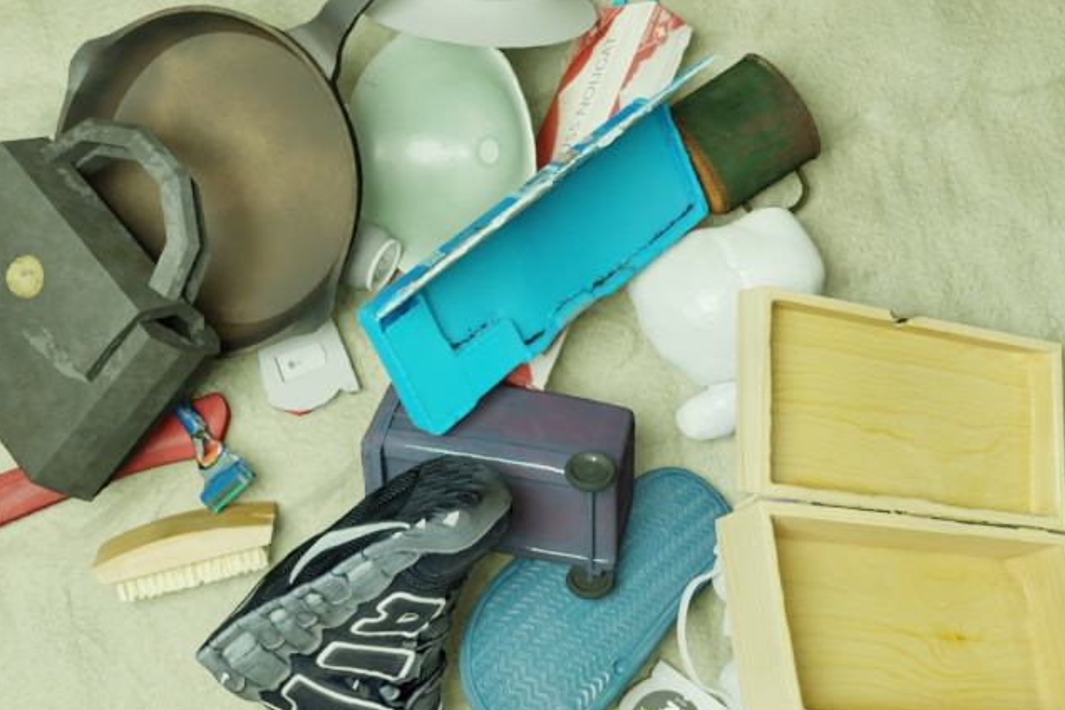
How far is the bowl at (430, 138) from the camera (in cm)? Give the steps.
Edges: (407, 34), (407, 269)
True size: about 15.9 cm
Size in the image = 269 - 34 = 235 px
Focal length: about 1540 px
Depth = focal length * true size / size in the image = 1540 * 15.9 / 235 = 104.2 cm
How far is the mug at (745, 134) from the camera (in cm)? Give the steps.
Edges: (693, 169), (802, 99)
True size: about 8.8 cm
Size in the image = sqrt((802 - 693)^2 + (169 - 99)^2) = 130 px
Depth = focal length * true size / size in the image = 1540 * 8.8 / 130 = 104.2 cm
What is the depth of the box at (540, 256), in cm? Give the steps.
Edges: (363, 330), (717, 55)
True size: about 26.8 cm
Size in the image = sqrt((717 - 363)^2 + (330 - 55)^2) = 448 px
Depth = focal length * true size / size in the image = 1540 * 26.8 / 448 = 92.1 cm
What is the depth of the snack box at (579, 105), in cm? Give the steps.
Edges: (665, 6), (508, 382)
True size: about 27.3 cm
Size in the image = sqrt((665 - 508)^2 + (382 - 6)^2) = 407 px
Depth = focal length * true size / size in the image = 1540 * 27.3 / 407 = 103.3 cm
